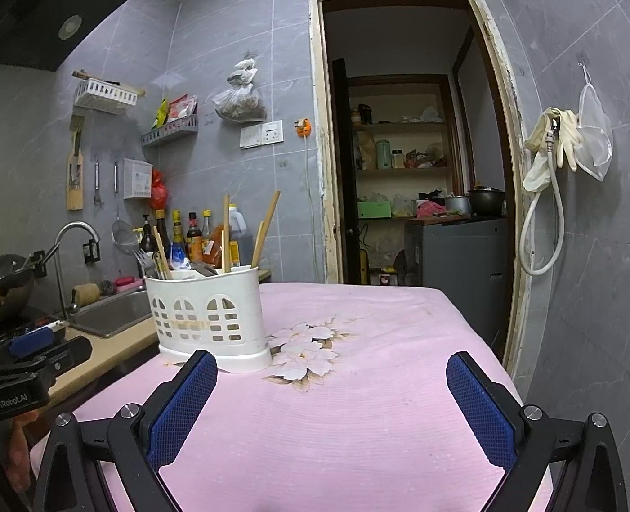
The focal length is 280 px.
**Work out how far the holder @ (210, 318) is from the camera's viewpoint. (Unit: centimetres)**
31.7 centimetres

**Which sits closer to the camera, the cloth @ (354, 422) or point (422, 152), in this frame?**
The cloth @ (354, 422)

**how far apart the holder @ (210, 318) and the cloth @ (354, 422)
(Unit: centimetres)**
20.6 centimetres

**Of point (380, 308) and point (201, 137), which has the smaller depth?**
Point (380, 308)

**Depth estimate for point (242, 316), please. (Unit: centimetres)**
32.1 centimetres

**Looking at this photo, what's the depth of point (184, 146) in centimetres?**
103.3 centimetres

